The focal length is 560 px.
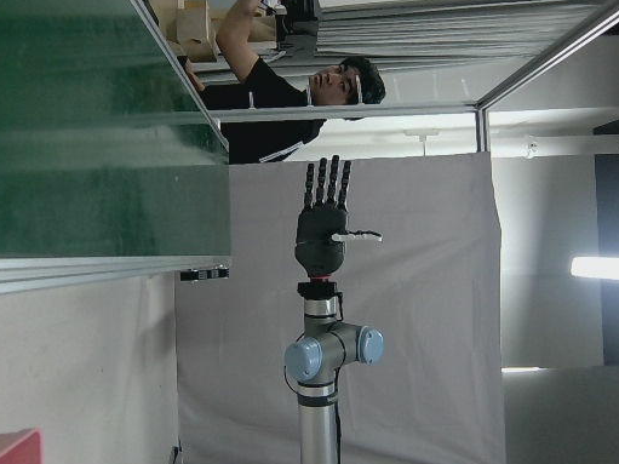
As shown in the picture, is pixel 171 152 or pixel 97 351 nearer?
pixel 171 152

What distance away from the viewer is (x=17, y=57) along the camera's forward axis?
0.314m

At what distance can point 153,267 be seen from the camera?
0.620m

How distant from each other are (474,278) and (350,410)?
0.519 metres

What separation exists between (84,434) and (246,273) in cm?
76.5

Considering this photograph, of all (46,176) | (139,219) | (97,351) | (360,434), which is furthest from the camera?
(360,434)

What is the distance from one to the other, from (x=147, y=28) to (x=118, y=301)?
642 mm

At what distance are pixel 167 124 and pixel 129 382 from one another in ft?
2.175

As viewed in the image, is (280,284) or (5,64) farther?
(280,284)

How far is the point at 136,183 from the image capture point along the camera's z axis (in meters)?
0.559

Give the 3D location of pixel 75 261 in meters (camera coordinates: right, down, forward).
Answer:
(-0.167, 0.021, 0.396)

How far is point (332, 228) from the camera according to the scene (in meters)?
1.234

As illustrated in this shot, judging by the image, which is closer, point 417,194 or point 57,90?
point 57,90

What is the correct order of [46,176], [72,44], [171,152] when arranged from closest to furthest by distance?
[46,176] → [72,44] → [171,152]

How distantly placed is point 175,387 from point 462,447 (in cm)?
82.8

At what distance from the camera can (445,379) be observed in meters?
1.608

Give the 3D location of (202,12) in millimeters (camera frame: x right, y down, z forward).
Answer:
(-349, -717, 1807)

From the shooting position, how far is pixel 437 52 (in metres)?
3.121

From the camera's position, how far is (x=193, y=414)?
159.6 centimetres

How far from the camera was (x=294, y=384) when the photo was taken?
1477 mm

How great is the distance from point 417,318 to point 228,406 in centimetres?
59.6

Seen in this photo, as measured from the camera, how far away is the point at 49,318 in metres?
0.794

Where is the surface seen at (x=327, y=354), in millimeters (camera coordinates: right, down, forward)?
(36, 245, 1128)
